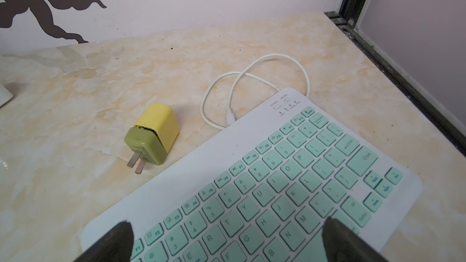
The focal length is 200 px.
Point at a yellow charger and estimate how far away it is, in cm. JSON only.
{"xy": [151, 137], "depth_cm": 18.2}
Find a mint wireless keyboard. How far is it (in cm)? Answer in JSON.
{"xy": [228, 215], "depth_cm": 16.8}
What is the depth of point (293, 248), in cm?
15.0
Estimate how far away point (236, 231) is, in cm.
16.0
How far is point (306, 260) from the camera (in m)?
0.14
